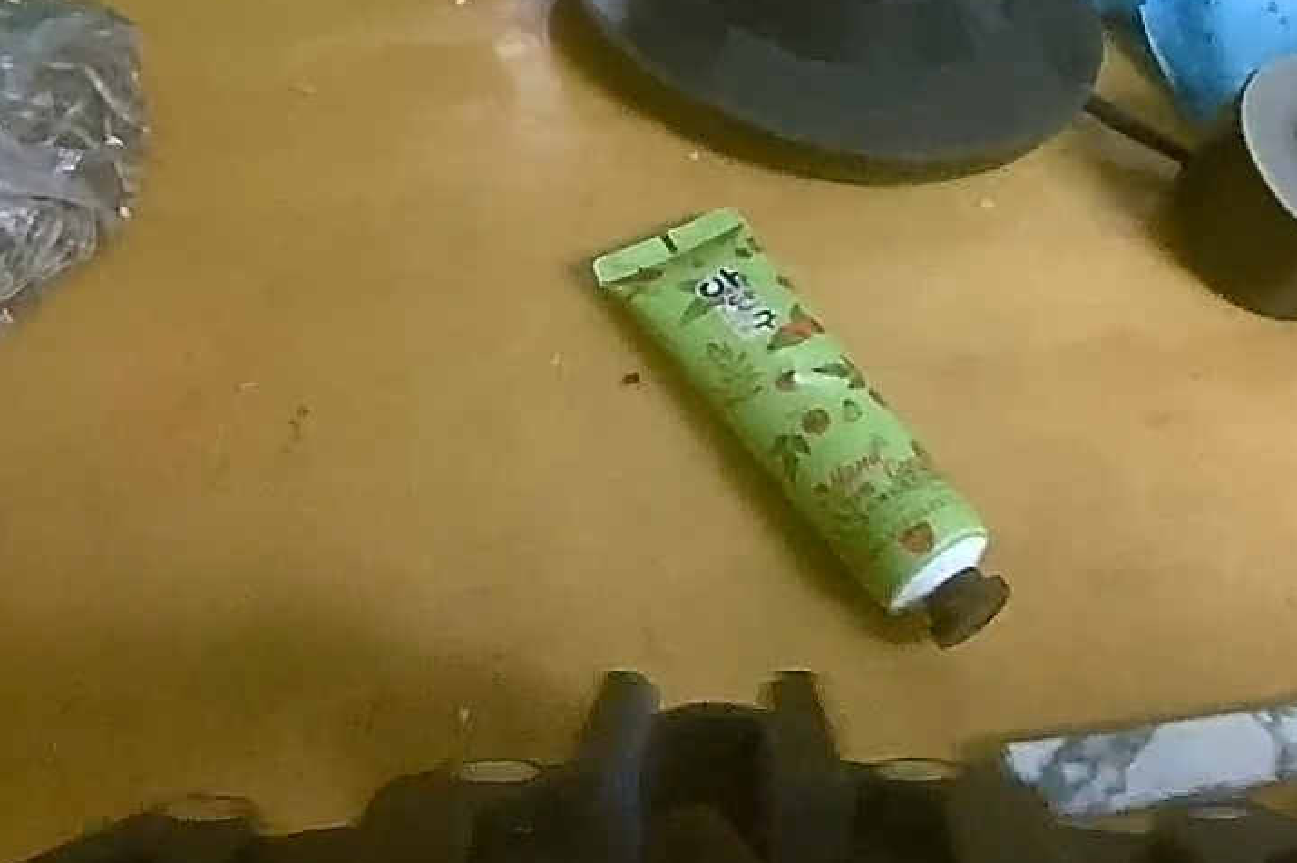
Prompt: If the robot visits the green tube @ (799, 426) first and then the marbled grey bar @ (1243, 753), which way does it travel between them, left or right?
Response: Right

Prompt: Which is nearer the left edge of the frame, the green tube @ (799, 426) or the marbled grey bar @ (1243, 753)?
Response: The green tube

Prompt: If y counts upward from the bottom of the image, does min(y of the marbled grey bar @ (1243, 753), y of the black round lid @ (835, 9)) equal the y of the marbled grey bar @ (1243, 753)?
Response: Yes

